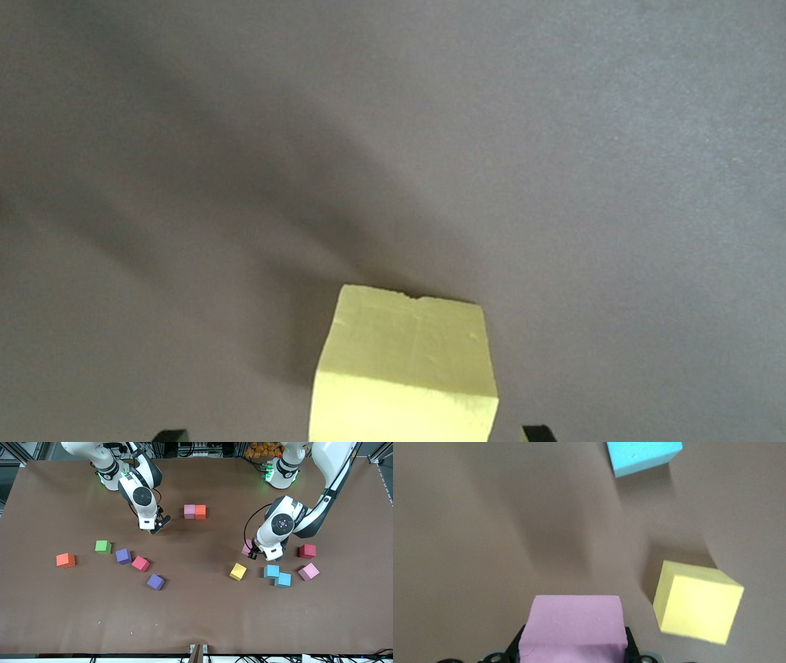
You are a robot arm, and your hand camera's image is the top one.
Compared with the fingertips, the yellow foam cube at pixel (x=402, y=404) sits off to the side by 1.4 cm right.
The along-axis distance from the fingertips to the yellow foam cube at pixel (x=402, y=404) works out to 1.9 cm.
